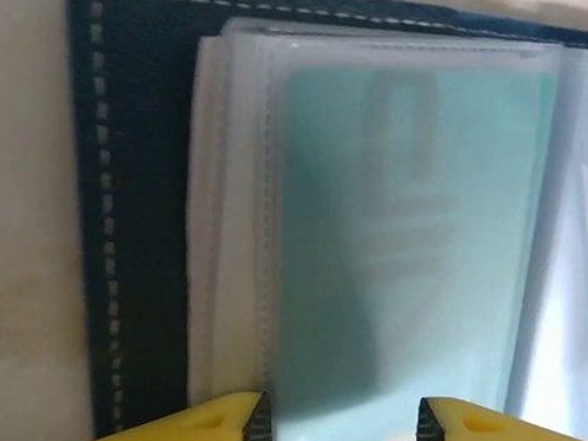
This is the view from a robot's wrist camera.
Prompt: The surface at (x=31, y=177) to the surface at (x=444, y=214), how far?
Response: ~2.6 in

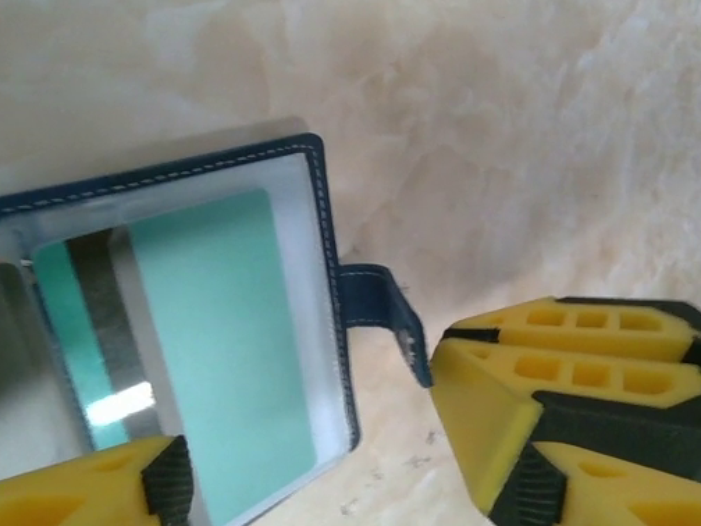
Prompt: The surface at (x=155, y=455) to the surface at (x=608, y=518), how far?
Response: ~2.4 in

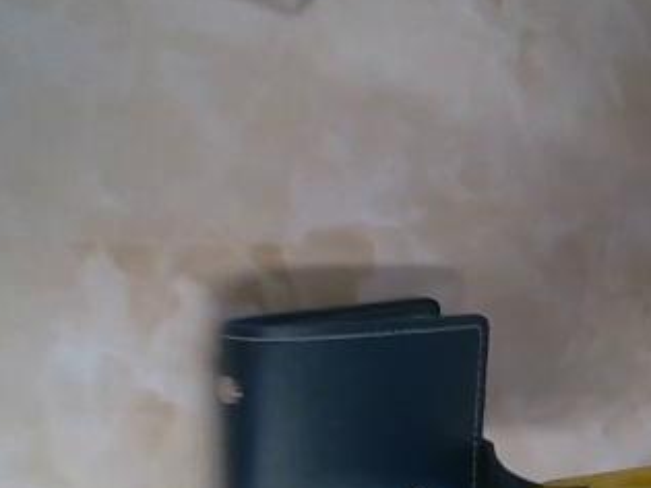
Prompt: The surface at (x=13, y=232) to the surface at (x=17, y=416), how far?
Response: ~1.6 in

